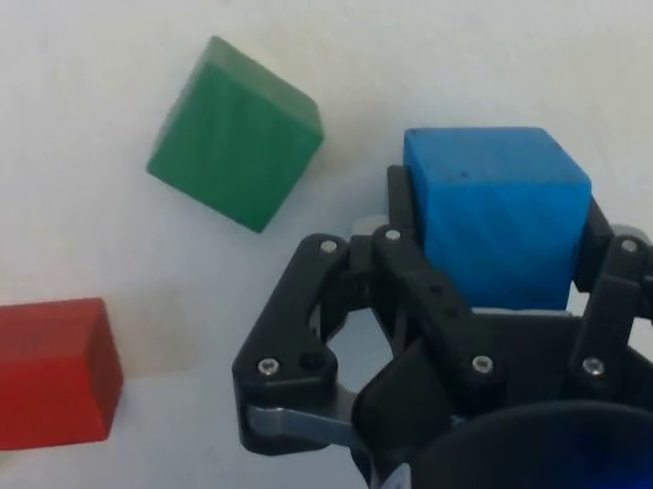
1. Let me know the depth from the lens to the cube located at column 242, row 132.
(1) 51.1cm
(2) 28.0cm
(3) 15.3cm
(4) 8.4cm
2
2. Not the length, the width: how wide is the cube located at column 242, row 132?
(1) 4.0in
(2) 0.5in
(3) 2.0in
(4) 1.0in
3
